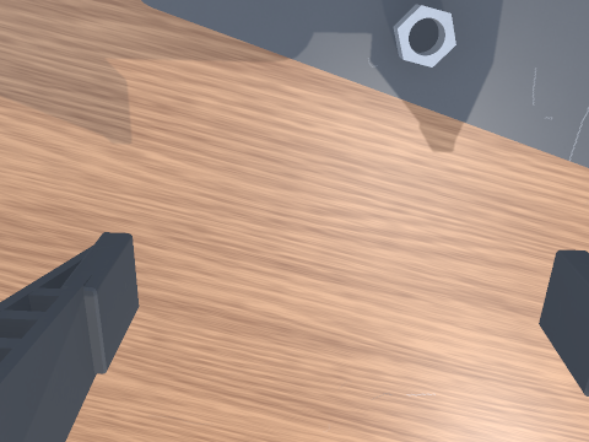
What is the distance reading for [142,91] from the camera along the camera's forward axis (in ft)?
0.616

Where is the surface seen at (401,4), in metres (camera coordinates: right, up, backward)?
(0.033, 0.067, -0.176)

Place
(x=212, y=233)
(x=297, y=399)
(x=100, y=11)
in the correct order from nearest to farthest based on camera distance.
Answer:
(x=100, y=11), (x=212, y=233), (x=297, y=399)

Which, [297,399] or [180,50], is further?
[297,399]

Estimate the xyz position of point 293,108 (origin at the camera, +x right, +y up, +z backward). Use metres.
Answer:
(0.000, 0.037, -0.190)

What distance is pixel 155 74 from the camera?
18.5cm

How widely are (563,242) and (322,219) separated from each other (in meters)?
0.087

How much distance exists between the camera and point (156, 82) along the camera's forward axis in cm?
18.7

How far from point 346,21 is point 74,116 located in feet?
0.313

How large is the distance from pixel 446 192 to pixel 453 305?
46 millimetres

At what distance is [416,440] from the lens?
0.244 m

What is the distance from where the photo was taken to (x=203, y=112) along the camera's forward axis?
0.624 ft

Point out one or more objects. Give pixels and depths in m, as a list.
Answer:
- nut (442, 41): 0.174 m

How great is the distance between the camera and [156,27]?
18.0 cm

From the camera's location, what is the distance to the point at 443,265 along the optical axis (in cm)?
21.2

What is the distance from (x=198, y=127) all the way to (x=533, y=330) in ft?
0.486

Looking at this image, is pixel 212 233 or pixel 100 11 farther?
pixel 212 233

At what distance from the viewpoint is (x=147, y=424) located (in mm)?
242
